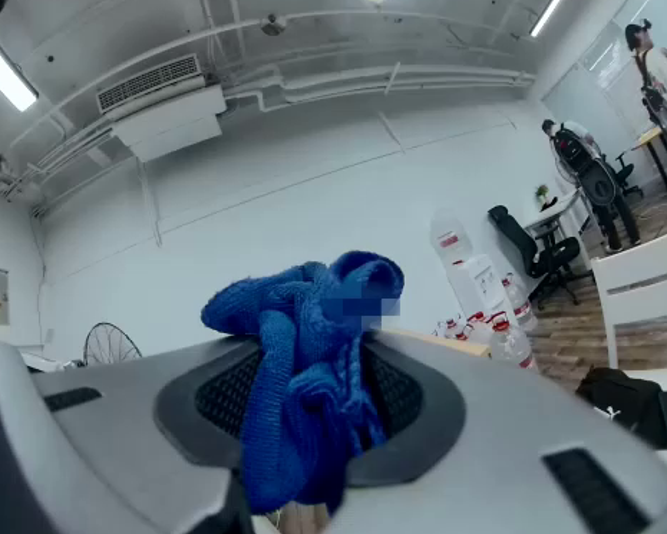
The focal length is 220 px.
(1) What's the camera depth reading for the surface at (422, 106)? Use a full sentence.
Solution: The surface at (422, 106) sits 7.8ft from the camera.
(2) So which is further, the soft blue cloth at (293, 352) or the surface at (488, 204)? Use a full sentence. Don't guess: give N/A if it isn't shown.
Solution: Out of the soft blue cloth at (293, 352) and the surface at (488, 204), the one further from the camera is the surface at (488, 204).
